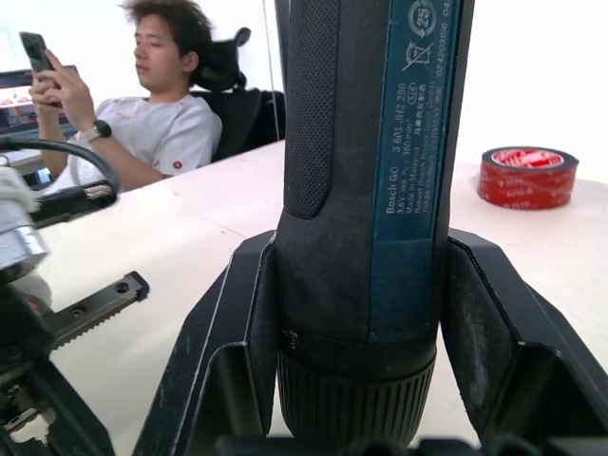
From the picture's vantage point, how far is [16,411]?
0.130 metres

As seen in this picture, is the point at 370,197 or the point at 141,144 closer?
the point at 370,197

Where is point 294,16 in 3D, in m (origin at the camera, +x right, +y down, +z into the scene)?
(-0.002, -0.039, 0.069)

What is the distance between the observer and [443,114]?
67 millimetres

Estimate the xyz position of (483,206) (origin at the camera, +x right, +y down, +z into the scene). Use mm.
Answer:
(218, -22, 461)

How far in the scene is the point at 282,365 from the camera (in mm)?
87

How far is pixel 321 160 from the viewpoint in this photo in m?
0.069

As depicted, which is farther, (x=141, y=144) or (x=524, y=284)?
(x=141, y=144)

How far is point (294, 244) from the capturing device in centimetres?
7.6

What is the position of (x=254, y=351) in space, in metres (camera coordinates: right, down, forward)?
(-0.009, 0.021, 0.062)

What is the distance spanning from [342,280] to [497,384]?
0.031 meters

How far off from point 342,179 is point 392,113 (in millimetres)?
14

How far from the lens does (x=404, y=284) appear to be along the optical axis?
0.073 metres

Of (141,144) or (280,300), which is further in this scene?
(141,144)

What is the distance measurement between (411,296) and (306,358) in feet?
0.085

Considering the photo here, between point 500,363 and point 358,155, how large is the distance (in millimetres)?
42

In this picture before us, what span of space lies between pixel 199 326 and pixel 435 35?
6.4cm

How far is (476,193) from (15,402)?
50.5 cm

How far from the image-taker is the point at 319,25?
0.064 metres

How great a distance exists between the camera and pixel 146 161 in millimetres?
947

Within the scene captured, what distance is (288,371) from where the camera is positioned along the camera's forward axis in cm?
8.6
